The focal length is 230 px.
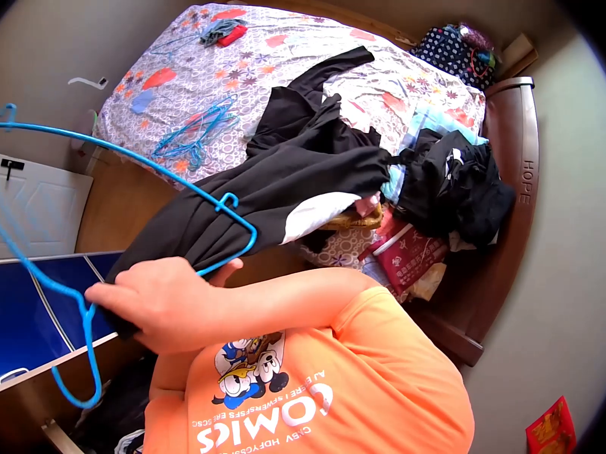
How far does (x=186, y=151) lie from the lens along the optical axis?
2.870 ft

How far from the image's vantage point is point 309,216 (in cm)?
42.9

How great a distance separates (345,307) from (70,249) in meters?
2.334

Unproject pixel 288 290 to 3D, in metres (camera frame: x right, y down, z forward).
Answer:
(-0.015, 0.069, 0.248)

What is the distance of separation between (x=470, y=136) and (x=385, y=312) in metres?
0.903

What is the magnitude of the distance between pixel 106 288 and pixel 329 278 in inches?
9.45

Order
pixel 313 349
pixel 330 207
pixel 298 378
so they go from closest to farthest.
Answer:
pixel 298 378 < pixel 313 349 < pixel 330 207

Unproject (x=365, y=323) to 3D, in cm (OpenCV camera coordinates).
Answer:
(7.4, 11.1, 24.7)

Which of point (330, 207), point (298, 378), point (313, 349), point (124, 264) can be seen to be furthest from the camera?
point (330, 207)

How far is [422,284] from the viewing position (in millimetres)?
794

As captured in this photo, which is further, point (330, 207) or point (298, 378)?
point (330, 207)

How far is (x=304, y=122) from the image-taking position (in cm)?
81.2

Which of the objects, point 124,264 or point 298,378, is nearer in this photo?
point 124,264

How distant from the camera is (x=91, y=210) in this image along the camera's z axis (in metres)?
1.225

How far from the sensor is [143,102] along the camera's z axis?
880 mm

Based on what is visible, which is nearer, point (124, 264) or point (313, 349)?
point (124, 264)

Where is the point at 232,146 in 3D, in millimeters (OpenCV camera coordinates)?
(-282, -334, 889)

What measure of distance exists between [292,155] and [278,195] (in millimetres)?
111

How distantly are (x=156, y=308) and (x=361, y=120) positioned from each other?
0.890m

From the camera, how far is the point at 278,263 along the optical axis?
1.486 m

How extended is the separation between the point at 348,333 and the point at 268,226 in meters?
0.192

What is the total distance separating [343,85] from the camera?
2.850 feet

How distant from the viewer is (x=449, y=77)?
830mm
